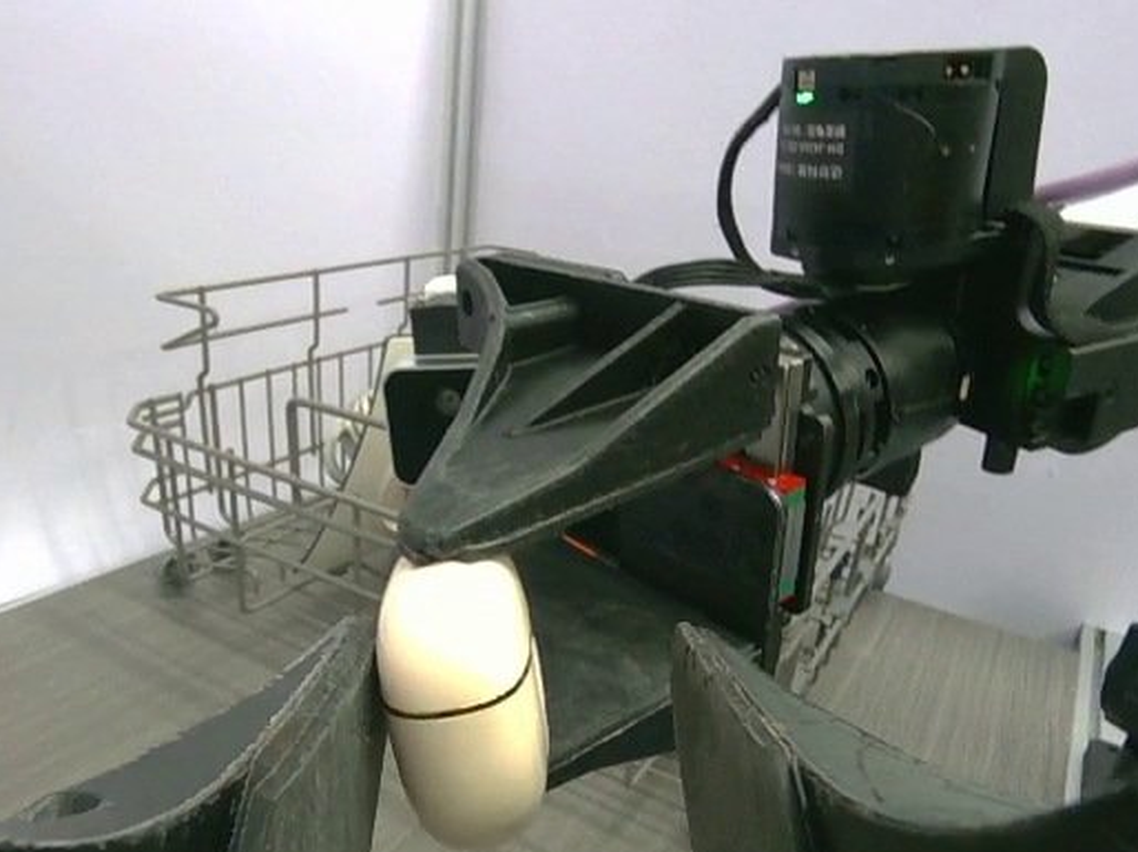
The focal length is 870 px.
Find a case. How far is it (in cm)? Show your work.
Location: (466, 698)
Edge pixels: (447, 564), (482, 847)
Apparent span = √((482 - 447)² + (847 - 564)²) = 285 px
True span ≈ 4.3 cm
Depth = focal length · true span / apparent span = 870 · 4.3 / 285 = 13.1 cm
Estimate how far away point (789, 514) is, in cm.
18.6
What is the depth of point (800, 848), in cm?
7.6
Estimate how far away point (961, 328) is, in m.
0.259
